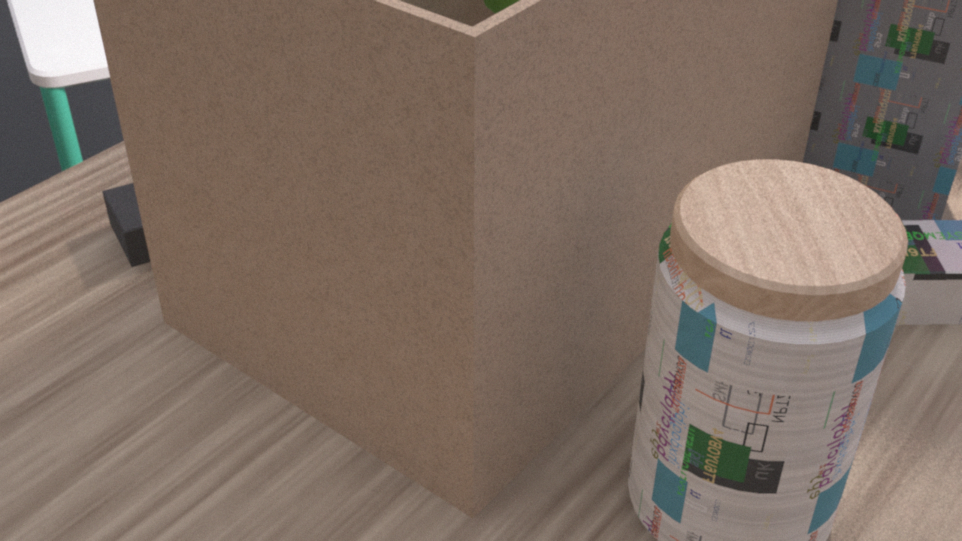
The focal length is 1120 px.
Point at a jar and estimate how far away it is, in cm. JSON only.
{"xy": [763, 352], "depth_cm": 36.9}
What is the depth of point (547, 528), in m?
0.46
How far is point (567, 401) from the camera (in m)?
0.50
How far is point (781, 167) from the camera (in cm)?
41.1
